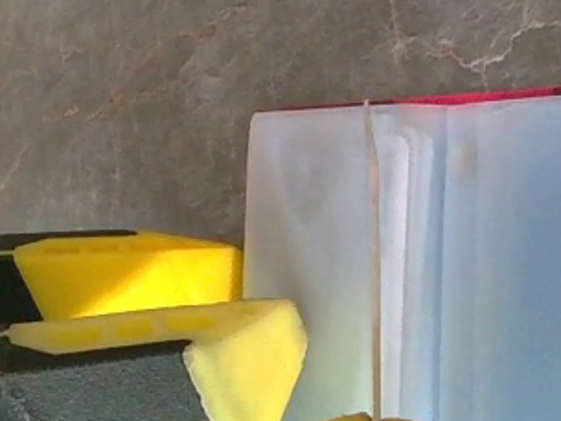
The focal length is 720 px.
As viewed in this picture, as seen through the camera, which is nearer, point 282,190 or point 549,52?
point 549,52

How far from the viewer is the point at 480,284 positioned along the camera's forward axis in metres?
0.145

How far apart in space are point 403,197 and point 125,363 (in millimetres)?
66

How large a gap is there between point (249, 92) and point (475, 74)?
0.282 feet

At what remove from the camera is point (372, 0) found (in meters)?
0.183

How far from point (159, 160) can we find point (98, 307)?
7.5cm

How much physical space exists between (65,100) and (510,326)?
0.250 m

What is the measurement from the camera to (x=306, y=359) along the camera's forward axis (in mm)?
183

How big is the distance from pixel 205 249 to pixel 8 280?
5.1 centimetres

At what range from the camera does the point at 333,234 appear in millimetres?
174

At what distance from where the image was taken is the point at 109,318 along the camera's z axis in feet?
0.525

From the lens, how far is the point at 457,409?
0.149 meters

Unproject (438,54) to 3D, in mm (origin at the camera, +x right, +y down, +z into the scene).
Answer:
(37, -37, 165)

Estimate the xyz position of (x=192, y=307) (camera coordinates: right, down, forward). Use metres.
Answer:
(-0.019, 0.022, 0.167)

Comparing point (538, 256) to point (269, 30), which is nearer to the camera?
point (538, 256)

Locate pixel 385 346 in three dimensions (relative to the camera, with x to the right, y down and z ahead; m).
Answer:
(0.024, 0.031, 0.162)

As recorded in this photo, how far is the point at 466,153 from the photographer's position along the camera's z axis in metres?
0.147

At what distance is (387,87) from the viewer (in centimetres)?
17.8

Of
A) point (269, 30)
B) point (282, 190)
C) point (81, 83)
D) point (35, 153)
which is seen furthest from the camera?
point (35, 153)

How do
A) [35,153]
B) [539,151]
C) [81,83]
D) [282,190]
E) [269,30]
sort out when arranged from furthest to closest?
1. [35,153]
2. [81,83]
3. [269,30]
4. [282,190]
5. [539,151]

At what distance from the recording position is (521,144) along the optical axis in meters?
0.137

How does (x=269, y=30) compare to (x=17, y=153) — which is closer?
(x=269, y=30)

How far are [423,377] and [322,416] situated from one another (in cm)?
3.3
